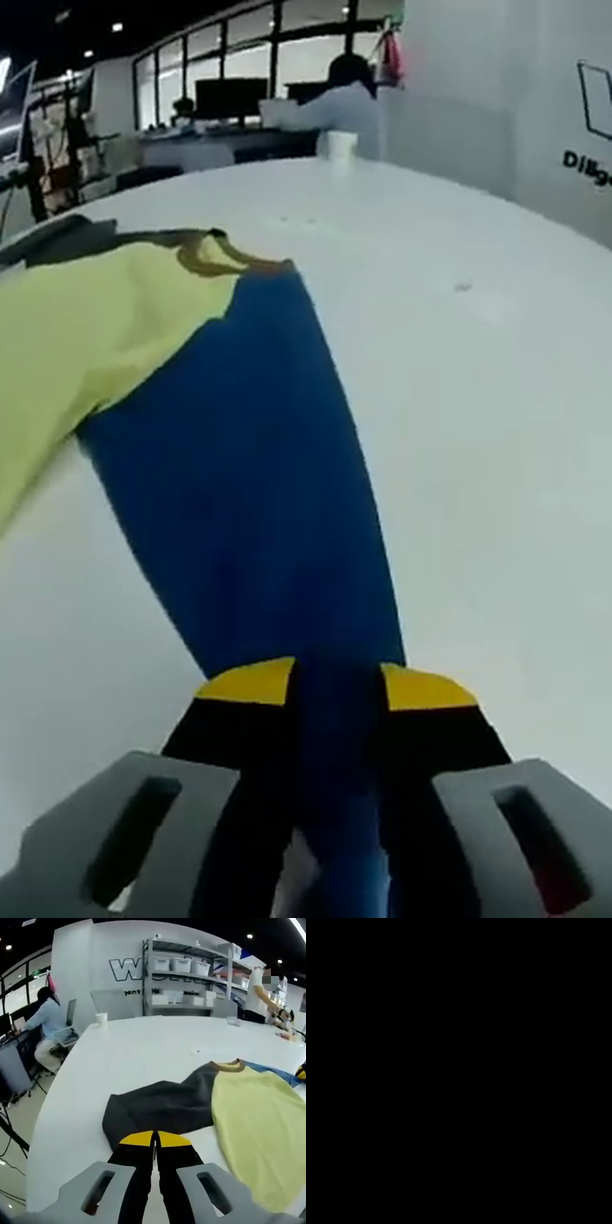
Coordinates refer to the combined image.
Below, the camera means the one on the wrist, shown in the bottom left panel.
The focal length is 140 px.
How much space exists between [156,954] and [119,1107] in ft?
8.958

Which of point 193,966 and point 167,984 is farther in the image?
point 167,984

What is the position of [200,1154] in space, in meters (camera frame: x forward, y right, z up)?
(0.173, 0.072, -0.131)

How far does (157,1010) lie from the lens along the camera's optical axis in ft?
7.659

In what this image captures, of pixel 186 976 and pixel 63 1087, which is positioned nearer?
pixel 63 1087

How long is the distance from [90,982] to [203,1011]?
230.8 cm

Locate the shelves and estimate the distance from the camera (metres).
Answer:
(230, 980), 1.743 metres

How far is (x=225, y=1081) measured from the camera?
30.5 centimetres

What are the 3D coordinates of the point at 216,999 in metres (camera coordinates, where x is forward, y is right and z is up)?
(1.823, 1.028, 1.167)

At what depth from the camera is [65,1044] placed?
1.463 meters

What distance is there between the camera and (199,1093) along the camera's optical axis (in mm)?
269

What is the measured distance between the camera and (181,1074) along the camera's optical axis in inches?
13.67

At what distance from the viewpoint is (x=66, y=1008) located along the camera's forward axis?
1.848 meters

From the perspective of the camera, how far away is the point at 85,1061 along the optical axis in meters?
0.414

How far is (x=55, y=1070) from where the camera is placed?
1570 mm

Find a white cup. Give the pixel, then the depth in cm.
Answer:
[98,1017], 69.5 cm

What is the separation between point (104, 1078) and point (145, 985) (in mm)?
2356

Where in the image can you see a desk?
[10, 1063]

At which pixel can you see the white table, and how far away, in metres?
(143, 1052), 0.454 metres

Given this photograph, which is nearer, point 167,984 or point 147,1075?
point 147,1075

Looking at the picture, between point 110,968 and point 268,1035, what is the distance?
98.58 inches
